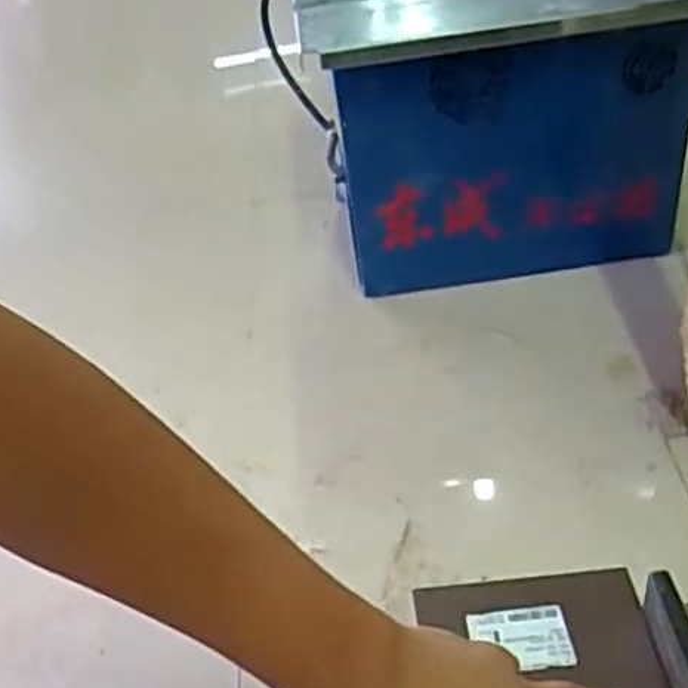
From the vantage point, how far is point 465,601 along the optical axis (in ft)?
1.863

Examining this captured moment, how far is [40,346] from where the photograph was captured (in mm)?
373

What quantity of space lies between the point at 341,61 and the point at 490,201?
0.805 ft

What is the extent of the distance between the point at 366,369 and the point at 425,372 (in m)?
0.067

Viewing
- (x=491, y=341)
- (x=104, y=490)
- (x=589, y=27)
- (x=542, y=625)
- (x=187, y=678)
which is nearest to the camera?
(x=104, y=490)

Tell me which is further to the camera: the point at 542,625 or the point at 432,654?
the point at 542,625

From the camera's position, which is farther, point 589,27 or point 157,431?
point 589,27

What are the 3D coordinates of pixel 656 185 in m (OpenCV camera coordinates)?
(0.327, -0.166, 0.928)

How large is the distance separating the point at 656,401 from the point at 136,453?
59.3 centimetres

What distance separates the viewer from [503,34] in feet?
2.514

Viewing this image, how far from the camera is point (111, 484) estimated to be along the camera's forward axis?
0.374 m

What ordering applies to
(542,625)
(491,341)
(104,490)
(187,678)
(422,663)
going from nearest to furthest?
(104,490) → (422,663) → (542,625) → (187,678) → (491,341)

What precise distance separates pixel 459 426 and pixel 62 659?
394 mm

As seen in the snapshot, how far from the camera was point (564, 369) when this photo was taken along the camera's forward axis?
899mm

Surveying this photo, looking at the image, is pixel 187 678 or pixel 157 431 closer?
pixel 157 431

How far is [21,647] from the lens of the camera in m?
0.727

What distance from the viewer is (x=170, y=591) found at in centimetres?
38.9

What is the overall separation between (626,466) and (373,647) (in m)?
0.446

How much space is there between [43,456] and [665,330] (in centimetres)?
81.7

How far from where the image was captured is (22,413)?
36.1cm

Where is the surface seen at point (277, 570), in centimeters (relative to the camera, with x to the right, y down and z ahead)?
(-2.9, 10.0, 40.1)

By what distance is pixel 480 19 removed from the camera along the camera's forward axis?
0.760m

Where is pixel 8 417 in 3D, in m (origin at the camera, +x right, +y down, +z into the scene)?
(-0.131, 0.029, 0.358)
